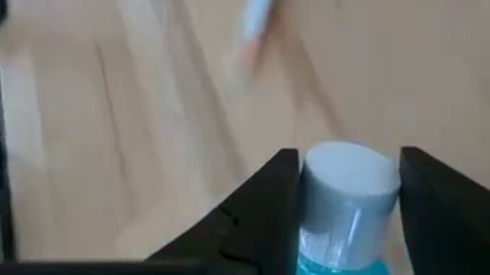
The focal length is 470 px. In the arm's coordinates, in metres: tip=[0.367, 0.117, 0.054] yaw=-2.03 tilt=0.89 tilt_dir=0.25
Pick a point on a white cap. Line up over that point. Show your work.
White cap: at (347, 184)
Going straight down, the gripper lands at: (348, 166)
Gap right in the image ≈ 0.006 m
Gap up in the image ≈ -0.006 m
Image right, in the arm's axes = (cos(yaw), sin(yaw)) = (cos(-2.03), sin(-2.03)) = (-0.443, -0.896)
Image up, in the arm's axes = (-sin(yaw), cos(yaw)) = (0.896, -0.443)
Move = gap right · image right + gap up · image up = 0.006 · (-0.443, -0.896) + (-0.006) · (0.896, -0.443) = (-0.008, -0.003) m
New position = tip + move = (0.367, 0.117) + (-0.008, -0.003) = (0.359, 0.114) m
Length of the move = √((-0.008)² + (-0.003)²) = 0.009 m
Already lined up (within 0.02 m)? 0.009 < 0.02, so yes
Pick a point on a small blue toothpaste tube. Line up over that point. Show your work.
Small blue toothpaste tube: at (342, 267)
Going straight down, the gripper lands at: (348, 166)
Gap right in the image ≈ 0.000 m
Gap up in the image ≈ -0.022 m
Image right, in the arm's axes = (cos(yaw), sin(yaw)) = (cos(-2.03), sin(-2.03)) = (-0.443, -0.896)
Image up, in the arm's axes = (-sin(yaw), cos(yaw)) = (0.896, -0.443)
Move = gap right · image right + gap up · image up = 0.000 · (-0.443, -0.896) + (-0.022) · (0.896, -0.443) = (-0.020, 0.010) m
New position = tip + move = (0.367, 0.117) + (-0.020, 0.010) = (0.347, 0.127) m
Length of the move = √((-0.020)² + 0.010²) = 0.022 m
Already lined up (within 0.02 m)? 0.022 ≥ 0.02, so no
